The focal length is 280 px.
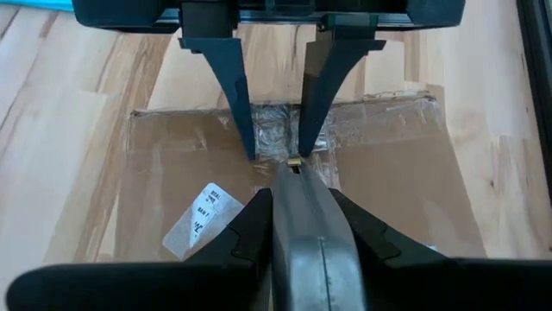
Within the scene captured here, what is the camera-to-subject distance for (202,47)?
0.500 feet

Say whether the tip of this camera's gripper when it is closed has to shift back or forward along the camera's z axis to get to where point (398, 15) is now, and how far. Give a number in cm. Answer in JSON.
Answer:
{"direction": "forward", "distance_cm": 4.5}

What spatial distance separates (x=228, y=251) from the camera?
0.201 feet

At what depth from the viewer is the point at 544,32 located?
314 millimetres

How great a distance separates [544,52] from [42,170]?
1.745 ft

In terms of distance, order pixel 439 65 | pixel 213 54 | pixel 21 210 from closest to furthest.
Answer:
1. pixel 213 54
2. pixel 21 210
3. pixel 439 65

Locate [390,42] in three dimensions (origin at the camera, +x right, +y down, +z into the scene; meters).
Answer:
(0.136, -0.130, 0.321)

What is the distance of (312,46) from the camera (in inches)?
7.43

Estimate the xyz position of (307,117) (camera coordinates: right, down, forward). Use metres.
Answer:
(0.024, -0.026, 0.190)

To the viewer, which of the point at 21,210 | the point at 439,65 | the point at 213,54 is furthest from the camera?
the point at 439,65

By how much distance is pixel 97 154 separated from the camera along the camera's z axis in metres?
0.267

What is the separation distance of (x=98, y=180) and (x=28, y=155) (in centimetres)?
7.4

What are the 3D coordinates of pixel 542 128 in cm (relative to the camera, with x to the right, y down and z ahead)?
(28.0, -2.8, 28.7)

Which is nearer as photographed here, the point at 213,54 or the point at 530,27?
the point at 213,54

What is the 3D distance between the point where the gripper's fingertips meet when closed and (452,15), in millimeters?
134

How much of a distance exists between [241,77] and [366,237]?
125mm

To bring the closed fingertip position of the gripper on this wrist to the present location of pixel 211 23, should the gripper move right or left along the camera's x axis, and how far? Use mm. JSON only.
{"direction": "left", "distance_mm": 43}

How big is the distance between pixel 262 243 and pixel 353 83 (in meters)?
0.270

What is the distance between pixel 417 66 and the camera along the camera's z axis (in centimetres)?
31.0

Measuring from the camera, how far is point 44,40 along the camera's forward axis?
1.006ft

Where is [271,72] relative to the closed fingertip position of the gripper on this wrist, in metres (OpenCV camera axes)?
(-0.012, -0.109, 0.193)

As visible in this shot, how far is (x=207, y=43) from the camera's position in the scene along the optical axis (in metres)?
0.152

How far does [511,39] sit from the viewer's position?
327 millimetres

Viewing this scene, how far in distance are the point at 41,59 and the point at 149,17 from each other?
252 millimetres

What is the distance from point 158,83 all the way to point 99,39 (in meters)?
0.092
